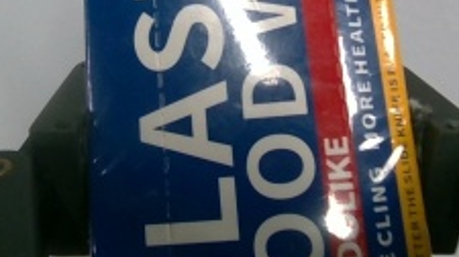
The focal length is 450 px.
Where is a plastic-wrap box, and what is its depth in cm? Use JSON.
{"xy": [258, 219], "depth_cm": 7.5}
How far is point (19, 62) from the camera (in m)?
0.147
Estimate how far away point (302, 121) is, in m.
0.078
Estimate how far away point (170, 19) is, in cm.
8.2
